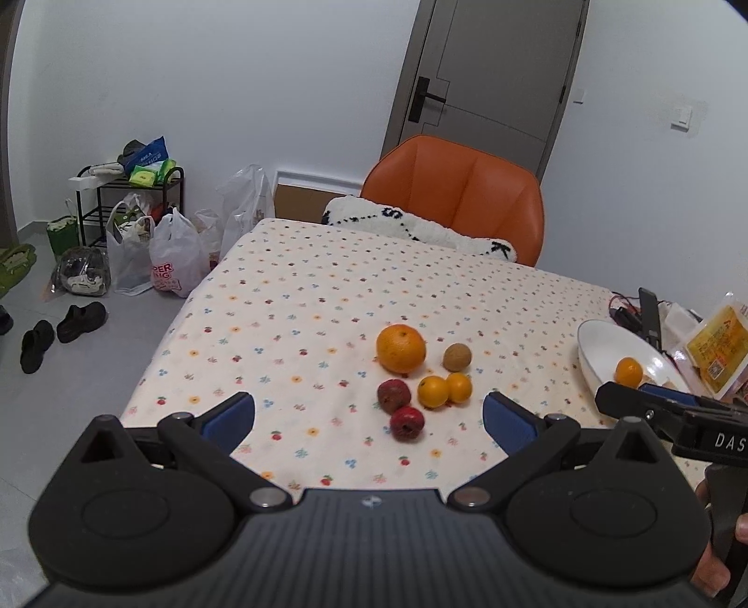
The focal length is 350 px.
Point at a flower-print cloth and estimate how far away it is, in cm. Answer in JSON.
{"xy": [284, 323], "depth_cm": 31.7}
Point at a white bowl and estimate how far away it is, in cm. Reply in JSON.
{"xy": [606, 343], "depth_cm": 38.6}
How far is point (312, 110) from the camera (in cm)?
143.7
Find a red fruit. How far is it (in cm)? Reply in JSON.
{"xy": [406, 423], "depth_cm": 23.0}
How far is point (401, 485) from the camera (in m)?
0.207
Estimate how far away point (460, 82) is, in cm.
137.5
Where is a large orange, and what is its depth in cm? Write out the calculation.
Position in the image: (401, 347)
Edge pixels: (376, 349), (425, 349)
Span in pixels = 425 - 376 = 49 px
True span ≈ 4.1 cm
Depth = focal length × true span / span in pixels = 350 × 4.1 / 49 = 29.3 cm
